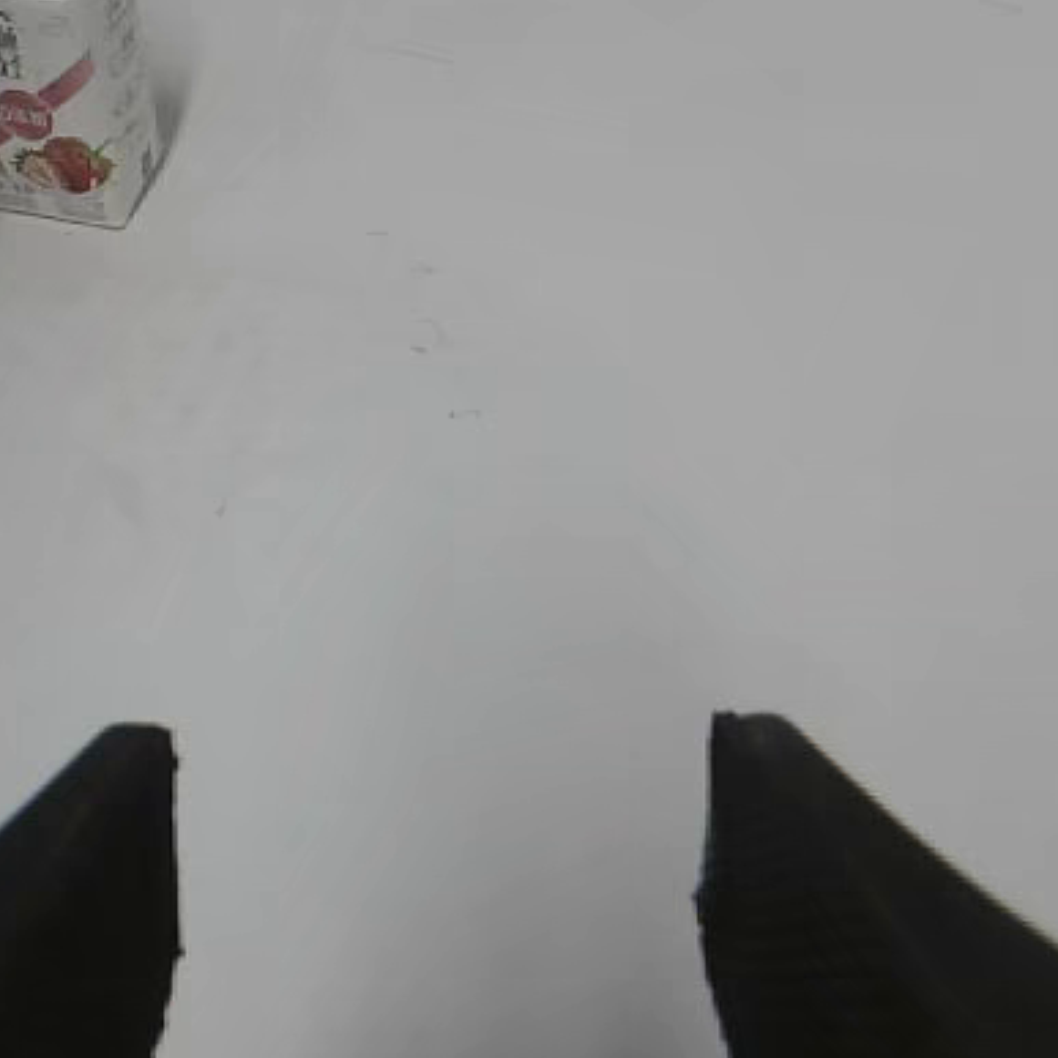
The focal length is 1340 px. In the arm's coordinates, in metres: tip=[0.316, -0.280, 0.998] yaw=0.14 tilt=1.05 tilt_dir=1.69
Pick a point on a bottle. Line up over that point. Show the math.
Bottle: pixel (64, 80)
Spot straight below the gripper: below the picture
Gap right in the picture ≈ -0.114 m
Gap up in the picture ≈ 0.336 m
Picture right, in the arm's axes = (cos(yaw), sin(yaw)) = (cos(0.14), sin(0.14)) = (0.990, 0.140)
Picture up, in the arm's axes = (-sin(yaw), cos(yaw)) = (-0.140, 0.990)
Move = gap right × picture right + gap up × picture up = -0.114 × (0.990, 0.140) + 0.336 × (-0.140, 0.990) = (-0.160, 0.317) m
Target = tip + move = (0.316, -0.280) + (-0.160, 0.317) = (0.156, 0.037) m
Length of the move = √((-0.160)² + 0.317²) = 0.355 m
Lined up before moving (within 0.02 m)? 0.355 ≥ 0.02, so no
